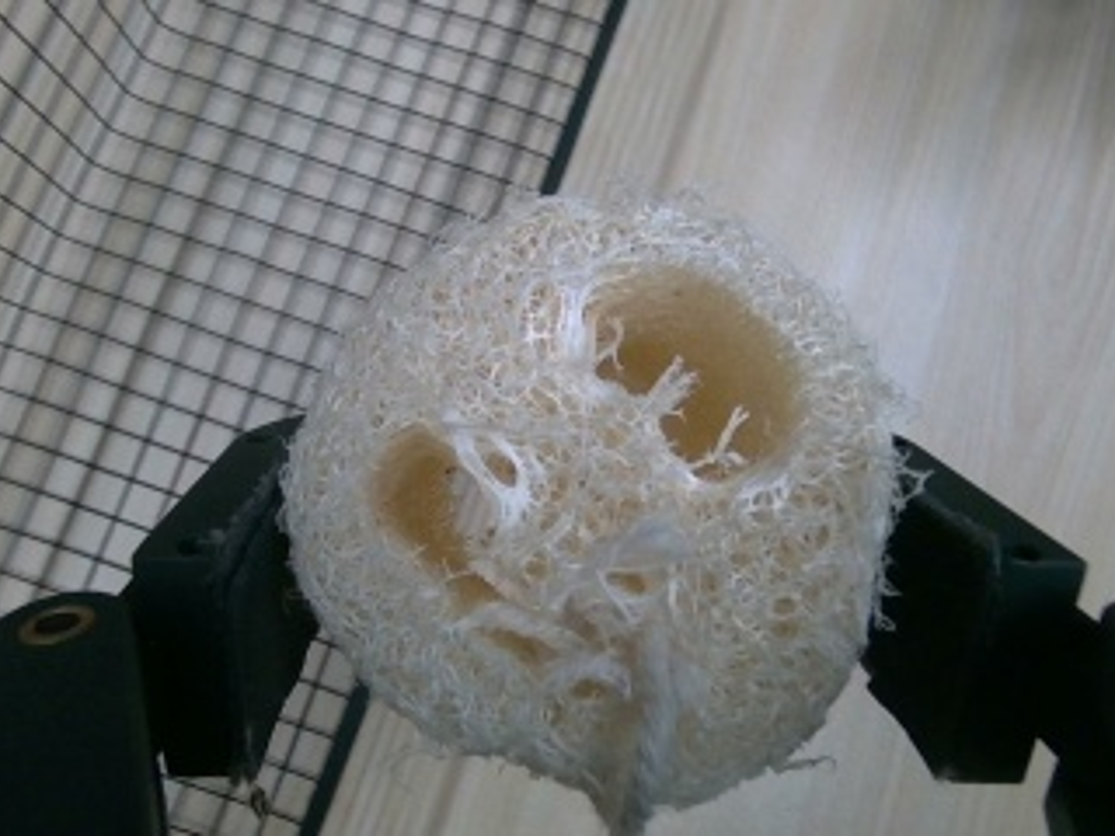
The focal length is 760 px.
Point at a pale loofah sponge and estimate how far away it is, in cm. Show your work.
Pixel: (594, 475)
Edges: (343, 355), (866, 626)
Size in the image = √((866 - 343)² + (626 - 355)²) = 589 px
Actual size ≈ 5.4 cm
Distance = focal length · actual size / size in the image = 760 · 5.4 / 589 = 7.0 cm
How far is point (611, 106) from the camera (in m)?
0.26
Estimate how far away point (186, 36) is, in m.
0.25
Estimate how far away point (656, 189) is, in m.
0.25
